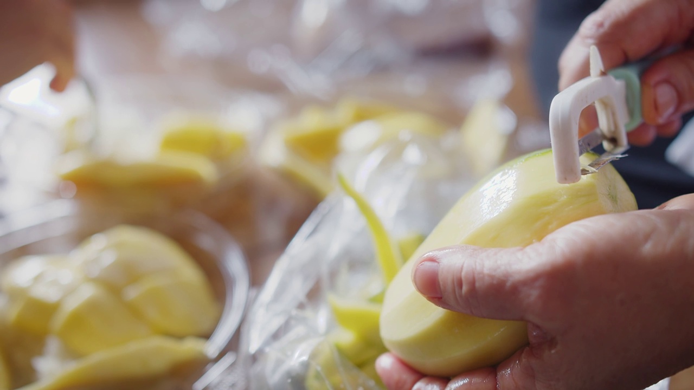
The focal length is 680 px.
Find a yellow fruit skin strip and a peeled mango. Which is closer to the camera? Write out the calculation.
Yellow fruit skin strip: at (377, 234), depth ≈ 36.6 cm
Peeled mango: at (490, 226), depth ≈ 28.1 cm
Depths: 28.1 < 36.6
Answer: peeled mango
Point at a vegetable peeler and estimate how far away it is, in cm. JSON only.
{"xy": [608, 110], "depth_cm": 32.3}
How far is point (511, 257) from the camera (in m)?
0.26
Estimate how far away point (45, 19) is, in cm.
49.8
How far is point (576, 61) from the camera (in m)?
0.38
